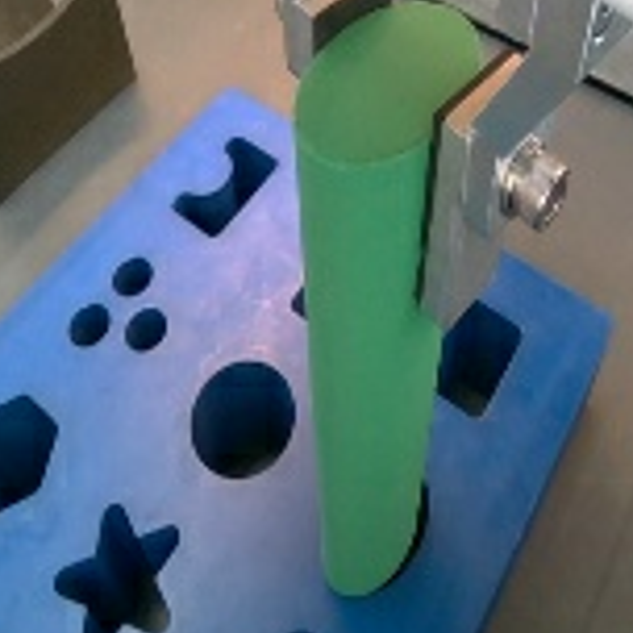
[request] What's the 3D distance the surface at x=406, y=485 to the rod @ x=368, y=306 in centimetres? Reply in plain English.
[reply] The estimated distance from the rod @ x=368, y=306 to the surface at x=406, y=485 is 6.5 cm.
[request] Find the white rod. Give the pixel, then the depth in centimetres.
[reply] This photo doesn't show any white rod.
[request] Depth estimate for the block @ x=85, y=447, please. Report lengths in centimetres. Reply in plain English.
[reply] Relative to the camera, the block @ x=85, y=447 sits at a depth of 26.7 cm.
